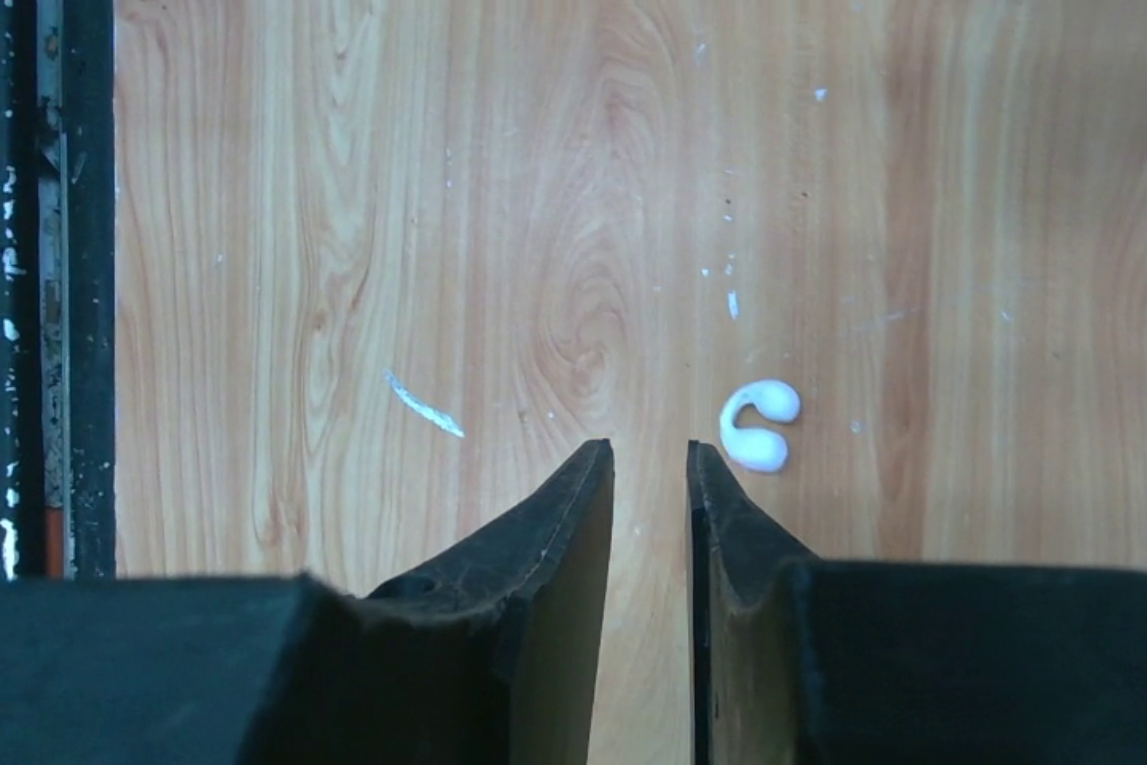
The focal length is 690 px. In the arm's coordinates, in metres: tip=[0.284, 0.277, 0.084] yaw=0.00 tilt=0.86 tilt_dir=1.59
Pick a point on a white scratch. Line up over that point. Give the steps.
White scratch: at (434, 415)
Spot straight below the gripper: (659, 431)
Offset right in the picture ≈ -0.074 m
Offset up in the picture ≈ 0.006 m
Picture right, in the arm's axes = (cos(yaw), sin(yaw)) = (cos(0.00), sin(0.00)) = (1.000, 0.000)
Picture up, in the arm's axes = (-sin(yaw), cos(yaw)) = (0.000, 1.000)
Move = offset right × picture right + offset up × picture up = -0.074 × (1.000, 0.000) + 0.006 × (0.000, 1.000) = (-0.074, 0.006) m
Goal = tip + move = (0.284, 0.277) + (-0.074, 0.006) = (0.210, 0.283) m
Length of the move = √((-0.074)² + 0.006²) = 0.074 m
Lined up to begin with (within 0.02 m)? 0.074 ≥ 0.02, so no
